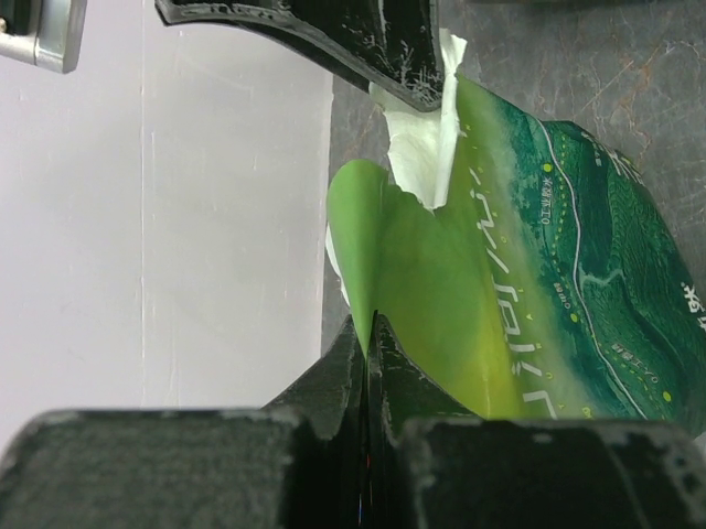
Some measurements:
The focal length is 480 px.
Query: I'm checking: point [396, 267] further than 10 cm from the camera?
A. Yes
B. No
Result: A
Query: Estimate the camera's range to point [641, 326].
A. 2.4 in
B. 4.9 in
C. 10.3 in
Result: C
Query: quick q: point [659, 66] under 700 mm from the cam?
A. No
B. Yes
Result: B
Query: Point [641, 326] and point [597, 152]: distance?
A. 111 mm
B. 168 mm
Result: A
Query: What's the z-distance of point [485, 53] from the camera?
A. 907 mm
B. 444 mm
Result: B
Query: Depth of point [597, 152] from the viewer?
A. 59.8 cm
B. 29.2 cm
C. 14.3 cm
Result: B
